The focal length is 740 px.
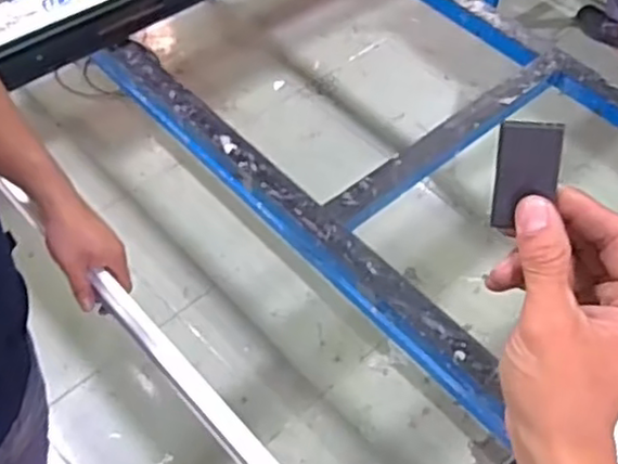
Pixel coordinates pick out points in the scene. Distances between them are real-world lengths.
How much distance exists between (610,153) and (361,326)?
43.02 inches

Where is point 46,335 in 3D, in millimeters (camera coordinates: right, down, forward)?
(-625, 246, 1766)

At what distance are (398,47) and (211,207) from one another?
3.175 ft

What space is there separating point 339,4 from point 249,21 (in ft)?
1.129

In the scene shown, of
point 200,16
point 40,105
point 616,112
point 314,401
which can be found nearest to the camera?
point 616,112

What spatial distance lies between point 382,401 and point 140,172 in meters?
0.992

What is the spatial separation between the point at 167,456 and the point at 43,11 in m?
0.997

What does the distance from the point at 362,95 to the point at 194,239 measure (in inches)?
32.25

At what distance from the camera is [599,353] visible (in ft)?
1.153

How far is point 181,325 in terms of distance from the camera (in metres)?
1.894

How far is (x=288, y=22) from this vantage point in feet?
8.415

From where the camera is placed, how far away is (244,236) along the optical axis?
6.667ft

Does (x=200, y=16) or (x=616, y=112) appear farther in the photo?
(x=200, y=16)

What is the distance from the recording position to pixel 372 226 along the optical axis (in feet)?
6.474

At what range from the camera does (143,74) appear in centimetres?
123.1

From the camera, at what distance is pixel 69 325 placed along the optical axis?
1781 millimetres

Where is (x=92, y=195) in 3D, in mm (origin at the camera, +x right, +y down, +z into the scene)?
(-641, -108, 2197)

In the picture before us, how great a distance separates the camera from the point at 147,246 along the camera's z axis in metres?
2.110

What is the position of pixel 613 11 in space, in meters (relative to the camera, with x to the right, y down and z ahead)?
(1.094, -0.794, 2.630)

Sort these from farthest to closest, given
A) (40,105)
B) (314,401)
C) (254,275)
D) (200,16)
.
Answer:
1. (200,16)
2. (40,105)
3. (254,275)
4. (314,401)

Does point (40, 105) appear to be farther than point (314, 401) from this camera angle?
Yes

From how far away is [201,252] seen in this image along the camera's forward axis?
6.774ft

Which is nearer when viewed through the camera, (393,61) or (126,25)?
(126,25)
